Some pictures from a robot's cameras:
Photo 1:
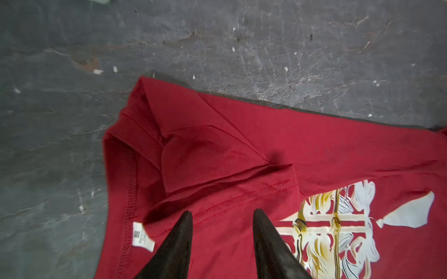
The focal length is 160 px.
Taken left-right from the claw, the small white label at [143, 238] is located 7.0 cm left.
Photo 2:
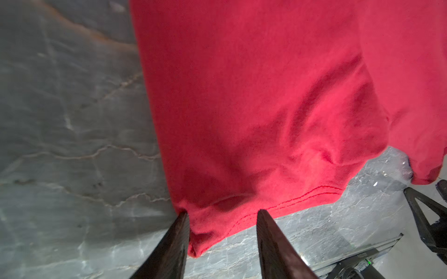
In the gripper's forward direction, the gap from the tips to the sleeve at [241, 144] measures 1.2 cm.
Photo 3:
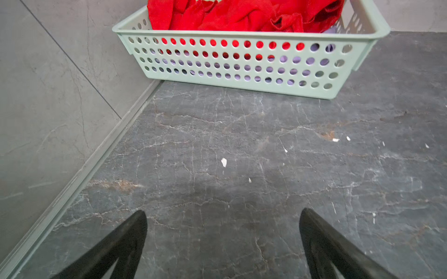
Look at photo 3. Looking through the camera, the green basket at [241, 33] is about 18.4 cm away.
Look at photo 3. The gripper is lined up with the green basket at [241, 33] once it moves 2.4 cm right and 10.3 cm up.
